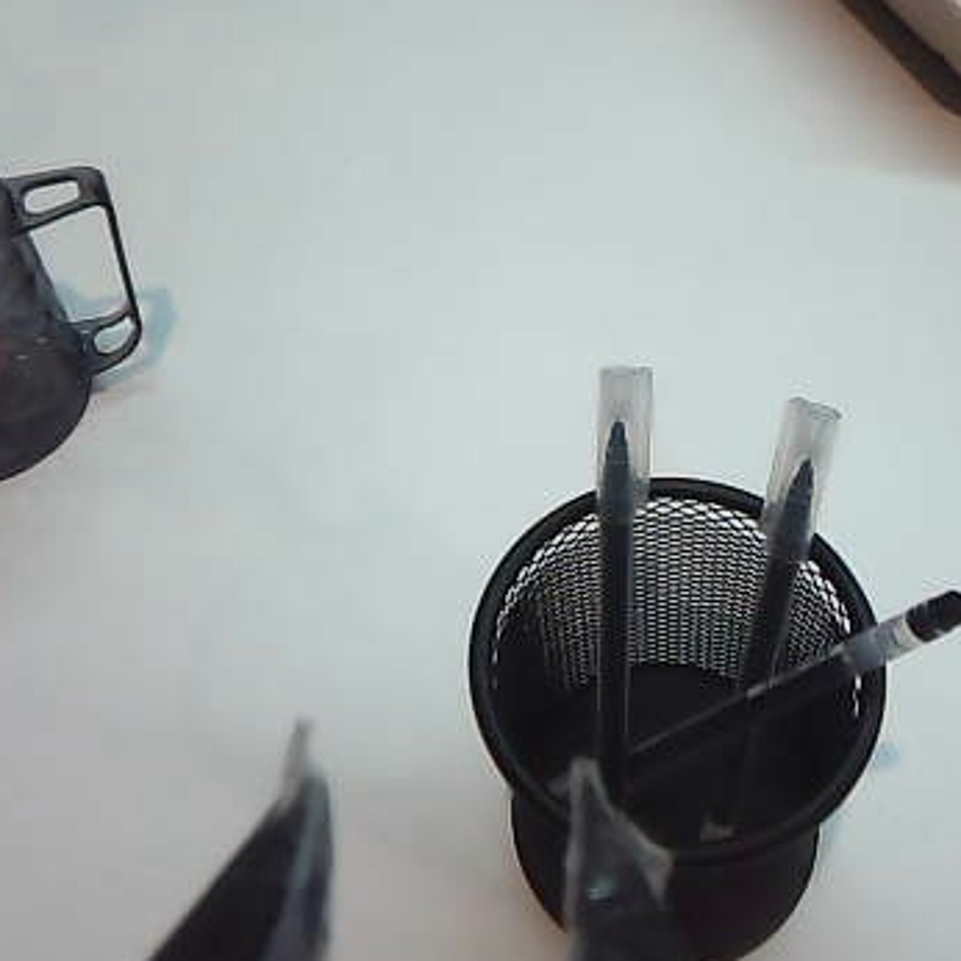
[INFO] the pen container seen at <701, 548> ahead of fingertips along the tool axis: 177 mm.
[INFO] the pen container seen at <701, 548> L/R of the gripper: Right.
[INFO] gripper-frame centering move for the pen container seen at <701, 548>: Right: 41 mm / down: 136 mm.
